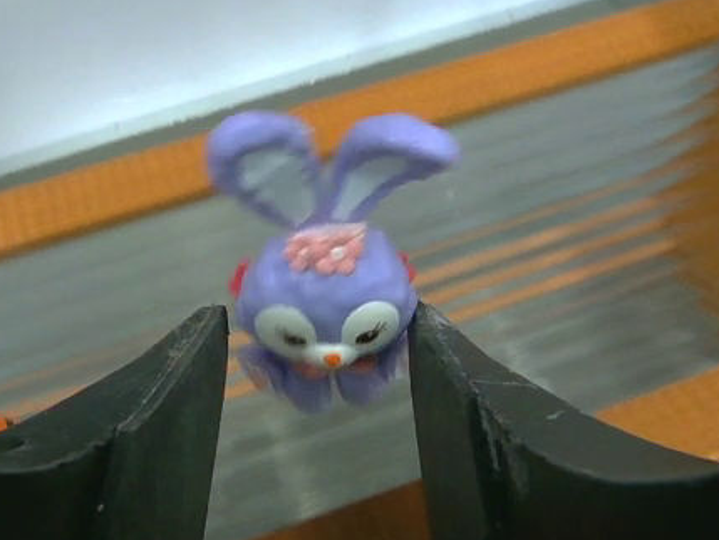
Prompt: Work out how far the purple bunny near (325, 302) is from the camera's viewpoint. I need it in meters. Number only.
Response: 0.122

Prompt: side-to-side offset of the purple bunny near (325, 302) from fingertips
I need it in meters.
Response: right 0.002

